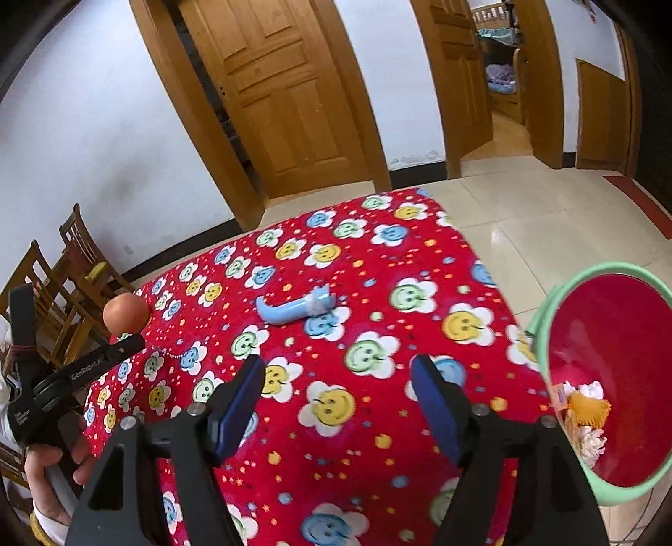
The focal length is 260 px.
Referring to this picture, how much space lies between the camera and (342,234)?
0.931 feet

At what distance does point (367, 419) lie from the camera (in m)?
0.146

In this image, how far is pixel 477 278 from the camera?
190 mm

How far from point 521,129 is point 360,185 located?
201.6 cm

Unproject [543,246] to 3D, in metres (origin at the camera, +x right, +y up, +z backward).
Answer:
(0.895, 0.197, -0.833)

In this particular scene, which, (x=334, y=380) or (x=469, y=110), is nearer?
(x=334, y=380)

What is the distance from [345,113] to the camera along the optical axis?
1222 mm

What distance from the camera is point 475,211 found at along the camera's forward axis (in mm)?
1096

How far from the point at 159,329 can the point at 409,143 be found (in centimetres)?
139.6

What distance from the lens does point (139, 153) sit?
107.4 centimetres

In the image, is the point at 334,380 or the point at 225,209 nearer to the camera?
the point at 334,380

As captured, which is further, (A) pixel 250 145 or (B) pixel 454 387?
(A) pixel 250 145

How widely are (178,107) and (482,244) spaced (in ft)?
5.498

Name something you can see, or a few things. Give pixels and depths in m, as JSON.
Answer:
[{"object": "green-rimmed red bin", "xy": [542, 319], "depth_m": 0.179}, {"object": "apple", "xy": [125, 313], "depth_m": 0.271}]

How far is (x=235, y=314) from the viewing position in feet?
0.815

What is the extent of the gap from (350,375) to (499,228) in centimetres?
114.7

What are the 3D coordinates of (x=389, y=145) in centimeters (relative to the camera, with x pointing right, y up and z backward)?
(28.3, 78.8, -120.2)

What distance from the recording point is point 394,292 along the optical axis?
0.682ft
